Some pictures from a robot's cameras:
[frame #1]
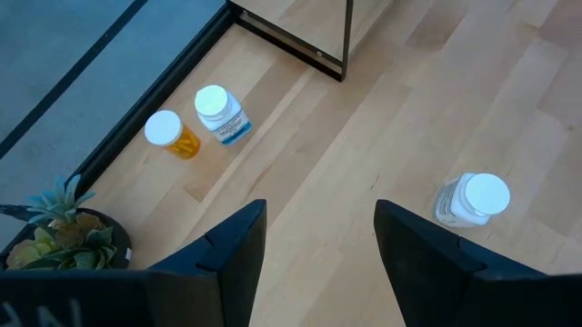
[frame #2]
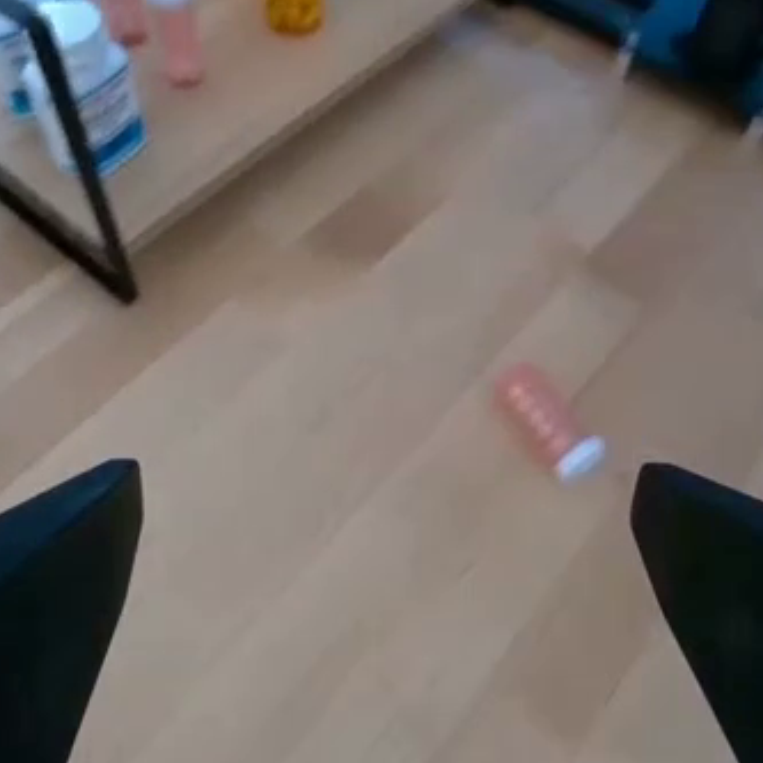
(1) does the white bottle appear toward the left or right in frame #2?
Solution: left
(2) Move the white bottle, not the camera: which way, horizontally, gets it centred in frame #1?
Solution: left
